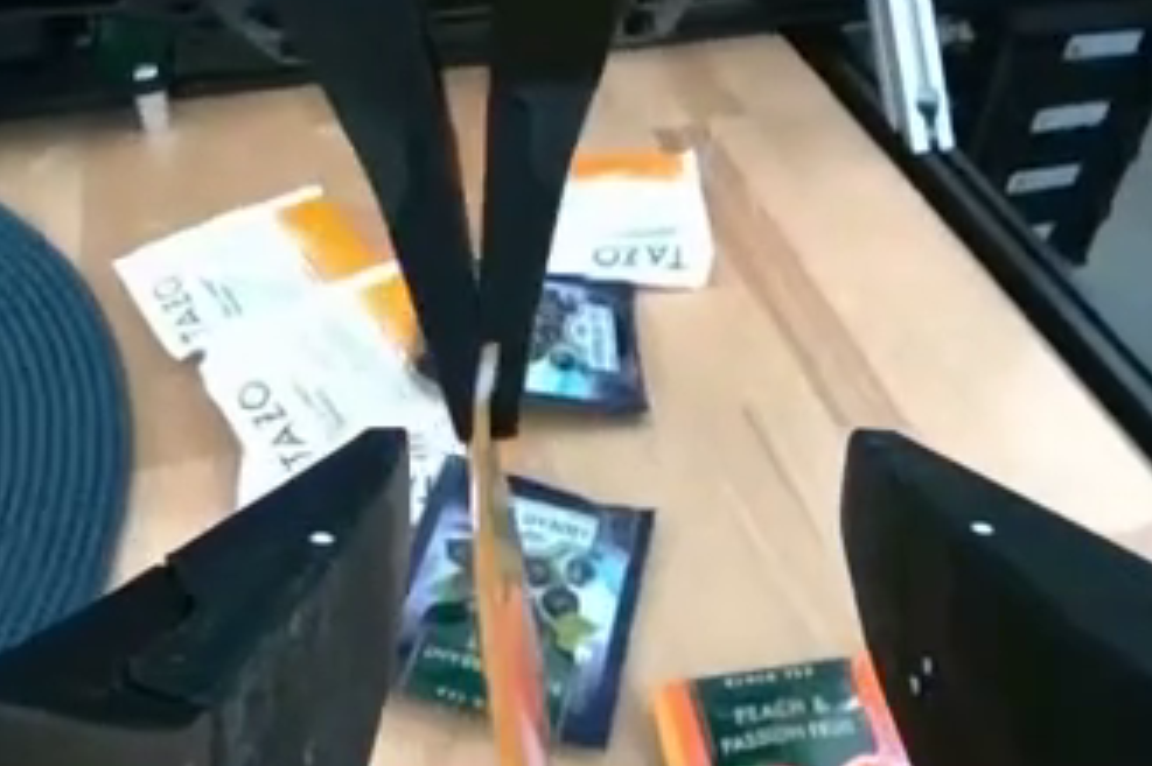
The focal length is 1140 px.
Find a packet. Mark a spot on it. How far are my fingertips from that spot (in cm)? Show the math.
Where the fingertips would meet: at (608, 483), depth ≈ 11.0 cm
Packet: at (250, 260), depth ≈ 40.9 cm
Forward = object depth - fingertip depth = 40.9 - 11.0 = 29.9 cm
Right of the fingertips ≈ -10.1 cm
Down from the fingertips ≈ -2.8 cm
Distance = √(forward² + right² + down²) = √(29.9² + (-10.1)² + (-2.8)²) = 31.7 cm
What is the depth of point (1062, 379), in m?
0.379
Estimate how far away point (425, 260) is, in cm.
16.9
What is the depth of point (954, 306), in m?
0.406
